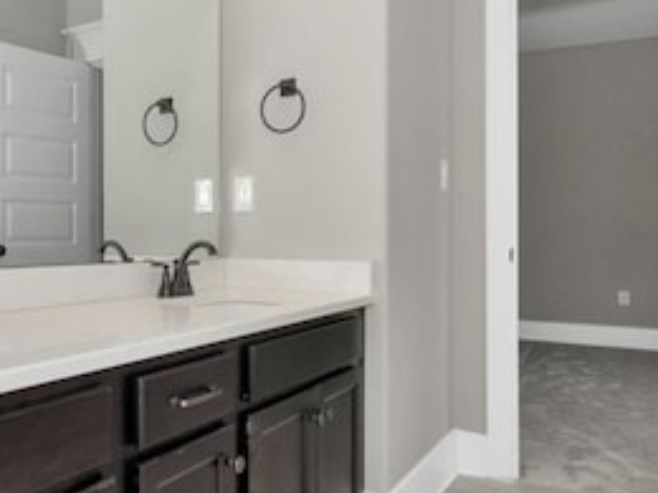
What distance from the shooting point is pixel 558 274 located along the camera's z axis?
275 inches

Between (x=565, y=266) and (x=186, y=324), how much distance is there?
6.01 meters

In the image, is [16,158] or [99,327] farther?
[16,158]

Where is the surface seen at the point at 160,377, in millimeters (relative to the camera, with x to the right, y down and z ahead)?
(-316, 246, 1231)

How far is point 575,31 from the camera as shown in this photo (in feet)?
21.0

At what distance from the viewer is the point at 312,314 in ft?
5.97

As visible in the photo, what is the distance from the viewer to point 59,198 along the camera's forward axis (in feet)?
5.90

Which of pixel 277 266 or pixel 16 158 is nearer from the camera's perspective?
pixel 16 158

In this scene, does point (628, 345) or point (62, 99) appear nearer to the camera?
point (62, 99)

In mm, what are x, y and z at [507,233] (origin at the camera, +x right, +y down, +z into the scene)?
(697, -42, 3088)

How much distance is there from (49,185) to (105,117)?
31cm

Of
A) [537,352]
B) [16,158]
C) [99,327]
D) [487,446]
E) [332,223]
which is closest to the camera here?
[99,327]

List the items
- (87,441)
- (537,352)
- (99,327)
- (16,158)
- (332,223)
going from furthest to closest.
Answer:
(537,352) → (332,223) → (16,158) → (99,327) → (87,441)

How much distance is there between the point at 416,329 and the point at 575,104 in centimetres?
490

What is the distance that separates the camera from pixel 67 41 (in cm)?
182

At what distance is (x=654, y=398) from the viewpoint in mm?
4661

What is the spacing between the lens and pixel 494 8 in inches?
122

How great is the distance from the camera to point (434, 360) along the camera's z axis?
9.39 feet

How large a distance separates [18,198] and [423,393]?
1696mm

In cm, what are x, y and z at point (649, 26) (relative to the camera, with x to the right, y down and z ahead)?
(247, -175, 635)

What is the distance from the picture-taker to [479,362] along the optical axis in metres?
3.09

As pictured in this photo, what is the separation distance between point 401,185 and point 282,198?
0.40 metres

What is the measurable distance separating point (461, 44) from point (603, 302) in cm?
431
